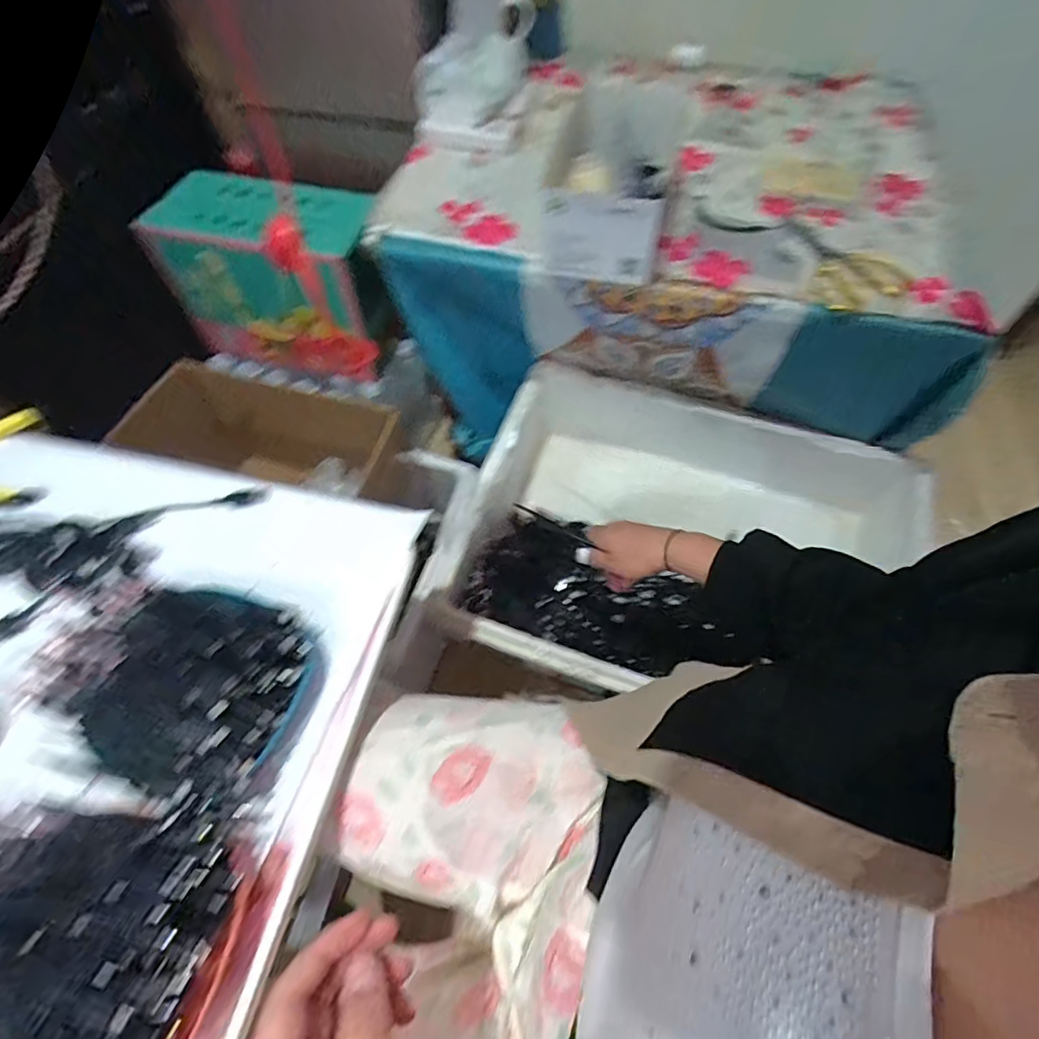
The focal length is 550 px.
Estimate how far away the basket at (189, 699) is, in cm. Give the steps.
Edge pixels: (31, 656), (302, 724)
Physical size ≈ 19.7 cm
Apparent size = √((302 - 31)² + (724 - 656)²) = 279 px
Depth = focal length × physical size / apparent size = 550 × 19.7 / 279 = 38.8 cm
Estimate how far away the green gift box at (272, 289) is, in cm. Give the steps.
Edge pixels: (132, 224), (366, 223)
Physical size ≈ 39.0 cm
Apparent size = √((366 - 132)² + (224 - 223)²) = 234 px
Depth = focal length × physical size / apparent size = 550 × 39.0 / 234 = 91.7 cm
